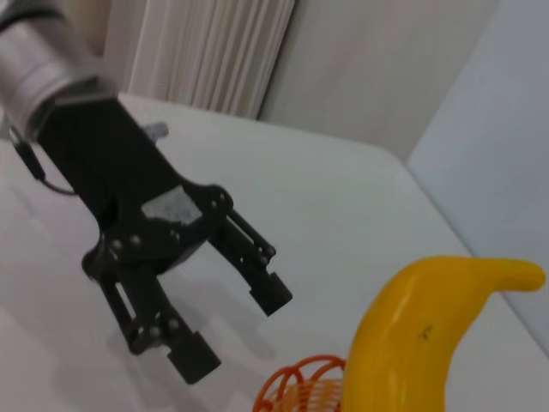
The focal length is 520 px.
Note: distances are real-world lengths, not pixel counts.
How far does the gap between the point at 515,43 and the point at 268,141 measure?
29.4 cm

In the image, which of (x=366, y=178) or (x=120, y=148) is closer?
(x=120, y=148)

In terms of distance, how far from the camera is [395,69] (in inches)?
46.22

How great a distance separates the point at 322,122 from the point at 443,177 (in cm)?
91.0

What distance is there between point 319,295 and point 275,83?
1.736m

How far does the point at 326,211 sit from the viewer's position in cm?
52.3

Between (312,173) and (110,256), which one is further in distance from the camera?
(312,173)

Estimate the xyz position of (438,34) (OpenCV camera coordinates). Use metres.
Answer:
(0.314, -0.342, 1.039)

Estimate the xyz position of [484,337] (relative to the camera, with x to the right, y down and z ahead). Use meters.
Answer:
(0.172, 0.110, 0.442)

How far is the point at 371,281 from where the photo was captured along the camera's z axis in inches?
17.85

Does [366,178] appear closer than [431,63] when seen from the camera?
Yes

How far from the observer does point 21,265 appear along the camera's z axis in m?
0.340

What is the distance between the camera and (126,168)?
263mm

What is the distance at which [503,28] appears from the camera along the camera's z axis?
0.603 metres

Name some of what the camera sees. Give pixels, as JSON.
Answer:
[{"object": "banana", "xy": [411, 343]}]

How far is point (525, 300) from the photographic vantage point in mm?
502

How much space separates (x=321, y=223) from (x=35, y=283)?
260 mm

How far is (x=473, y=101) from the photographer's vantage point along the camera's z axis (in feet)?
2.052
